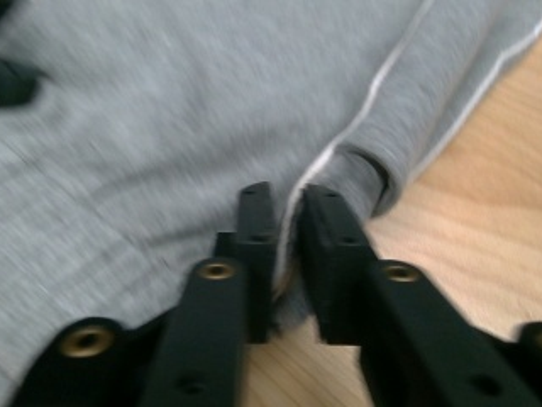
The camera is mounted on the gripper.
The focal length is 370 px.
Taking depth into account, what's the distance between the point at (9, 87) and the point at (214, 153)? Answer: Approx. 7.2 cm
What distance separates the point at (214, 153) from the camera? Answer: Approx. 12.5 cm
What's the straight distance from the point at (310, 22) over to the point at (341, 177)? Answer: Approx. 8.9 cm
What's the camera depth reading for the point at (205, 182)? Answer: Approx. 11.9 cm
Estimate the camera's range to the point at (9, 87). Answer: Approx. 11.8 cm
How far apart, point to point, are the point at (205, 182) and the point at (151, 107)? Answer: Approx. 4.1 cm
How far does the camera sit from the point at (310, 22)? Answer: Approx. 16.5 cm
